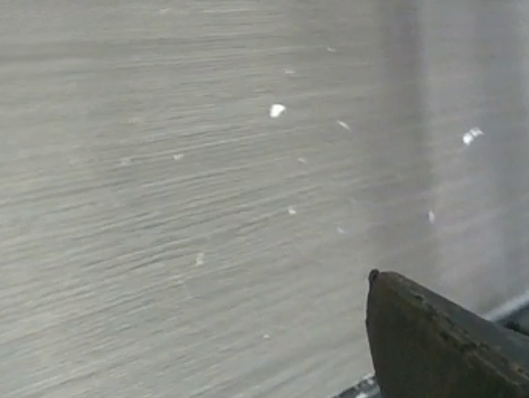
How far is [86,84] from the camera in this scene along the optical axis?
1.020 ft

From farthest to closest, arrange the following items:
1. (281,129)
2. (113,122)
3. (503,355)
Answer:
(281,129) > (113,122) > (503,355)

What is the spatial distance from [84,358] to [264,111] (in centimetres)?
17.5

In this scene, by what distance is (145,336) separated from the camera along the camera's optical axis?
1.116 ft

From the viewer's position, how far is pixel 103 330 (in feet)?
1.055

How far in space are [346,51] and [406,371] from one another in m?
0.351

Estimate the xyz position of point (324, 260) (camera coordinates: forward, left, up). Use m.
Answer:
(0.440, -0.037, -0.039)

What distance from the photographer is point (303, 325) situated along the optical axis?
16.80 inches

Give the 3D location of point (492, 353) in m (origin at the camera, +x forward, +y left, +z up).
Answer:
(0.095, -0.030, -0.021)

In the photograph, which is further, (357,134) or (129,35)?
(357,134)

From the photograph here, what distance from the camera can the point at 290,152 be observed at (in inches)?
16.30

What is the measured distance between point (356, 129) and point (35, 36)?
23.6 cm

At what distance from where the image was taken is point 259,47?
39.3 cm

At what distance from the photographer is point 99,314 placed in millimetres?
320

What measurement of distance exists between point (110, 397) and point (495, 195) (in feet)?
1.300

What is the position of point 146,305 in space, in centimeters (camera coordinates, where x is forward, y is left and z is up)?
(34.0, 6.1, -5.4)

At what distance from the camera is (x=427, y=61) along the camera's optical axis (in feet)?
1.700

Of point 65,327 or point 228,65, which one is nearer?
point 65,327

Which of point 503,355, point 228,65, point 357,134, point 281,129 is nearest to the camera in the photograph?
point 503,355

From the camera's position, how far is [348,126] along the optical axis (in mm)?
453

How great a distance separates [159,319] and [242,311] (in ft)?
0.198

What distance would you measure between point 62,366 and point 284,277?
0.504 feet

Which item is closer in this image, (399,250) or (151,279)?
(151,279)
